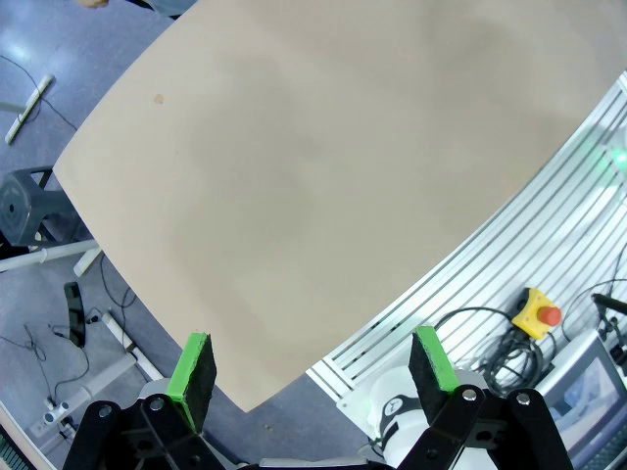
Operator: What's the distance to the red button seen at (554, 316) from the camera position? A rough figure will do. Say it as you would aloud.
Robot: Twenty-one inches
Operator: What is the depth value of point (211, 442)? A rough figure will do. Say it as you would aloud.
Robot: Sixty-two inches
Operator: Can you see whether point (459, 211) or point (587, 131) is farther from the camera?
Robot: Point (587, 131)
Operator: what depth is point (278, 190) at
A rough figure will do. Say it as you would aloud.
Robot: Twenty-one inches
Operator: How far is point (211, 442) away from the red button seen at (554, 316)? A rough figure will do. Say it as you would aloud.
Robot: Sixty-six inches
